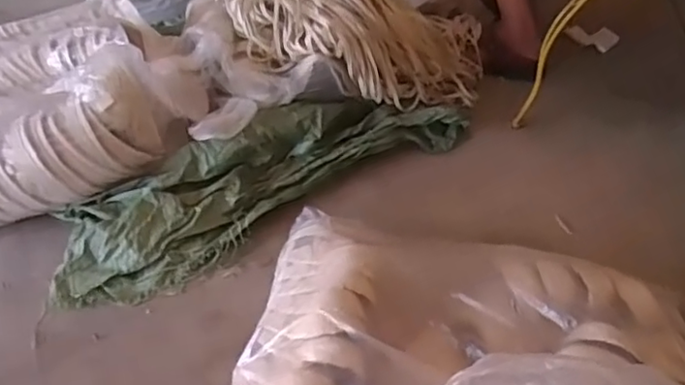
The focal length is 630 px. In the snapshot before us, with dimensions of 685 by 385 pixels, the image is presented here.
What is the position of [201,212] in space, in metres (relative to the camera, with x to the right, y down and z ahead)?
(-0.231, 0.033, 1.031)

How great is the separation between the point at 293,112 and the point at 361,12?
223mm

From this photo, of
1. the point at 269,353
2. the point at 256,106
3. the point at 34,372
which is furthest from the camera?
the point at 256,106

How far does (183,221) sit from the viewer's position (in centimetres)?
101.6

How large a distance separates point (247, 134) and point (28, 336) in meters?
0.47

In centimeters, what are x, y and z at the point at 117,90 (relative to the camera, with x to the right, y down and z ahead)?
(-35.3, -16.0, 99.3)

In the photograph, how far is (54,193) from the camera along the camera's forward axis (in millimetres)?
1018

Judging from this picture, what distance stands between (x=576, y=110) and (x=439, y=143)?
554 mm

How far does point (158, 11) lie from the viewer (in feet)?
4.96

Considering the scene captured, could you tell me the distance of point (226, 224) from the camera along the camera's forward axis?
41.20 inches

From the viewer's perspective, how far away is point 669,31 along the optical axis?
1.52 m

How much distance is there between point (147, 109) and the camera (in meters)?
1.03

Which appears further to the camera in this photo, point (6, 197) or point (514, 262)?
point (6, 197)

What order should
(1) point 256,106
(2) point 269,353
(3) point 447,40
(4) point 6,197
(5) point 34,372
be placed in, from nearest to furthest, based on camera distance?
(2) point 269,353
(5) point 34,372
(4) point 6,197
(1) point 256,106
(3) point 447,40

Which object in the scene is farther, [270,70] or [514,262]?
[270,70]

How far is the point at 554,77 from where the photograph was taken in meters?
1.58

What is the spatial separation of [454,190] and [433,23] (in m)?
0.40

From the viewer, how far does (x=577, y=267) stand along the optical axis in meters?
0.76

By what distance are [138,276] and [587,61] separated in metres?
1.18

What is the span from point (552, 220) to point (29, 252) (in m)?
0.89

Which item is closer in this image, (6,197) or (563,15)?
(6,197)

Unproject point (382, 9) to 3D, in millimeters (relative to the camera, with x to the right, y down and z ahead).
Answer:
(75, -347, 1193)

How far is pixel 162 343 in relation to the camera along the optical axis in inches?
35.31
